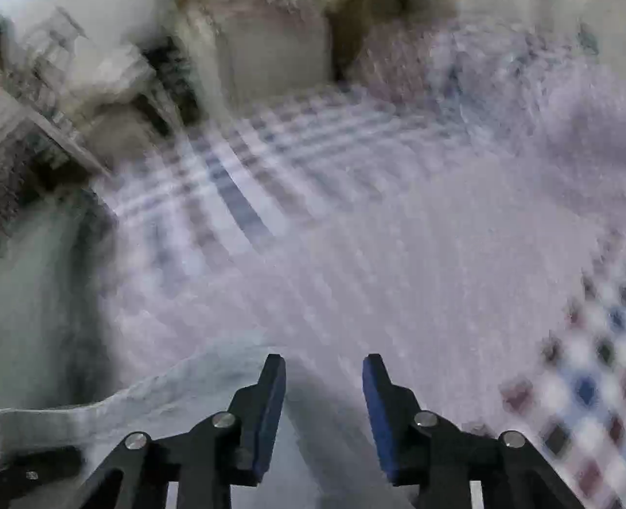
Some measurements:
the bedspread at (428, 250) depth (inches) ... 11.1
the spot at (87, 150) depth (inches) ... 34.1
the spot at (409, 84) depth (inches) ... 19.8
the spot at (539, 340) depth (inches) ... 7.7
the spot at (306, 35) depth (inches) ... 31.1
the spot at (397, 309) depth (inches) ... 9.4
